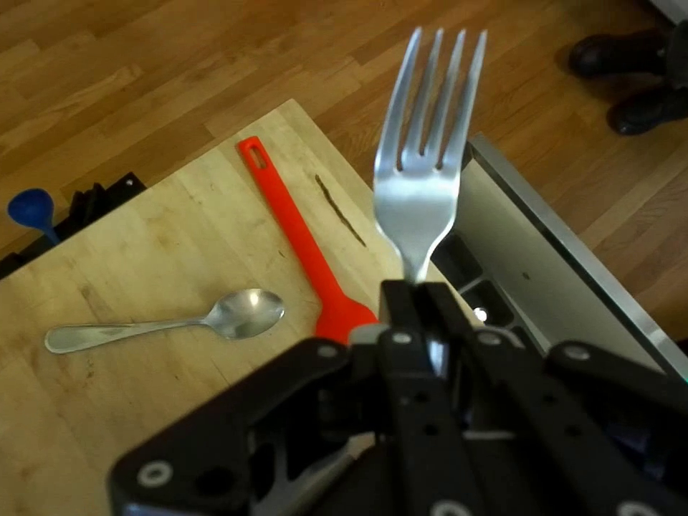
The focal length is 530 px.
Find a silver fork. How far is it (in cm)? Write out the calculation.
Position in the image: (417, 197)
Edges: (378, 145), (462, 159)
Size in pixels = sqrt((462 - 378)^2 + (159 - 145)^2) = 85 px
Actual size ≈ 2.8 cm
Distance from the camera = focal length * actual size / size in pixels = 530 * 2.8 / 85 = 17.5 cm
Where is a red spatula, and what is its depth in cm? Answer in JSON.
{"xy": [297, 228], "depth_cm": 47.0}
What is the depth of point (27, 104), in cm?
146.2
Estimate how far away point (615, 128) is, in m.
1.620
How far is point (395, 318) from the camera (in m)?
0.142
